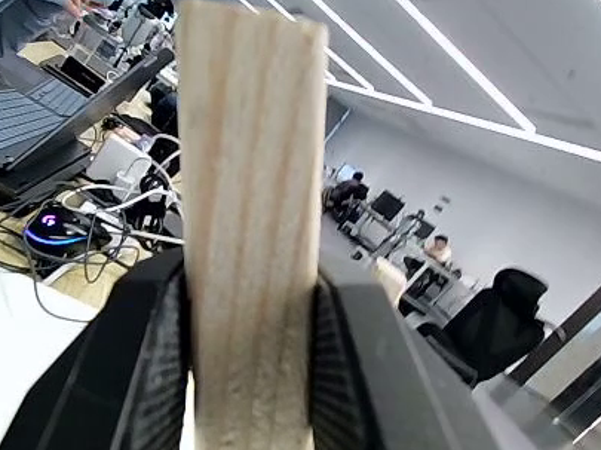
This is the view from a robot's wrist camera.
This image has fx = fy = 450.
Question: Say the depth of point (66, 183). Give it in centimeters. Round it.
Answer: around 58 centimeters

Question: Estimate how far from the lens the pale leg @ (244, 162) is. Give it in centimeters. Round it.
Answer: around 7 centimeters

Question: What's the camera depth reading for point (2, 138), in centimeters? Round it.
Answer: around 57 centimeters

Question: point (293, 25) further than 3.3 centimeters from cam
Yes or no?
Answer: yes

